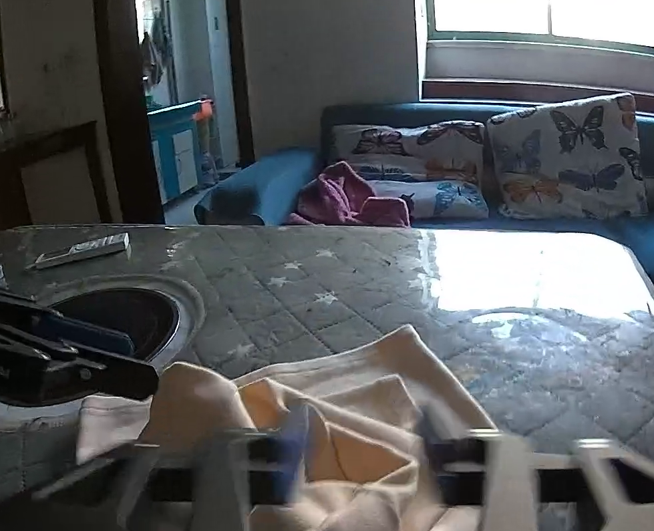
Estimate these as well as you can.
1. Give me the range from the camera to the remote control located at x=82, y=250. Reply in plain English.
In camera coordinates, the remote control located at x=82, y=250 has a depth of 71.4 cm.
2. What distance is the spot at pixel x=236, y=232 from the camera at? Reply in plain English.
In this image, the depth of the spot at pixel x=236, y=232 is roughly 75.2 cm.
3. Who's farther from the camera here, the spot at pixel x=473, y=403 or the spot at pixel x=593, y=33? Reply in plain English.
Of the pair the spot at pixel x=473, y=403 and the spot at pixel x=593, y=33, the one farther out is the spot at pixel x=593, y=33.
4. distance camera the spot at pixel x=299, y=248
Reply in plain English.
From the lens, the spot at pixel x=299, y=248 is about 66.5 cm away.
